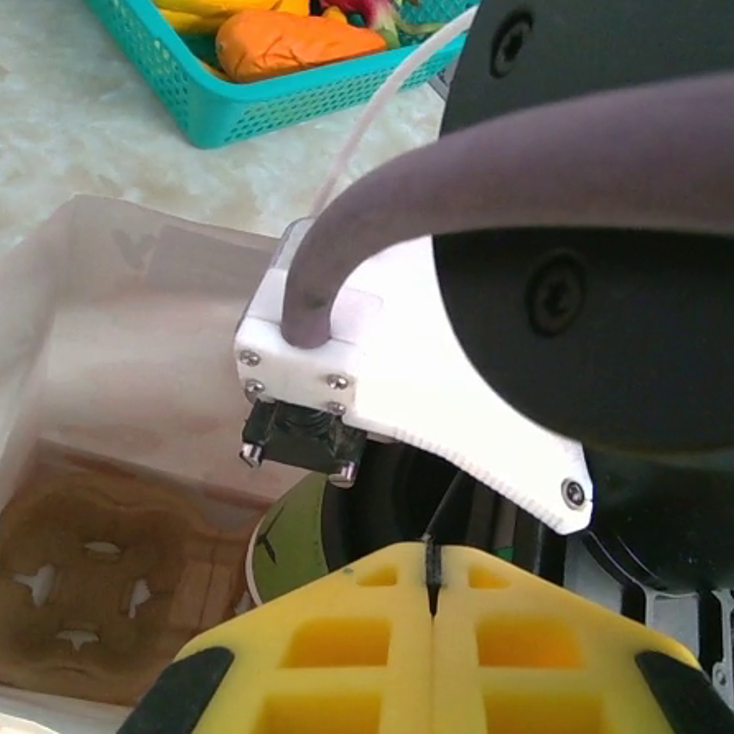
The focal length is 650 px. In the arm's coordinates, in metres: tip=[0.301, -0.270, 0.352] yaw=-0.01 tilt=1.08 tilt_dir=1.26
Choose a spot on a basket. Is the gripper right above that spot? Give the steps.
Basket: at (218, 112)
Where the gripper would land: (130, 690)
Error right in the picture ≈ -0.035 m, after correcting for the viewing angle (in raw pixels, the point is right of the landing spot)
Error up in the picture ≈ 0.362 m
Picture right, in the arm's axes = (cos(yaw), sin(yaw)) = (cos(-0.01), sin(-0.01)) = (1.000, -0.010)
Picture up, in the arm's axes = (-sin(yaw), cos(yaw)) = (0.010, 1.000)
Move = error right · picture right + error up · picture up = -0.035 · (1.000, -0.010) + 0.362 · (0.010, 1.000) = (-0.031, 0.362) m
Target = tip + move = (0.301, -0.270) + (-0.031, 0.362) = (0.270, 0.092) m
Length of the move = √((-0.031)² + 0.362²) = 0.363 m
Lined up (within 0.02 m)? 0.363 ≥ 0.02, so no
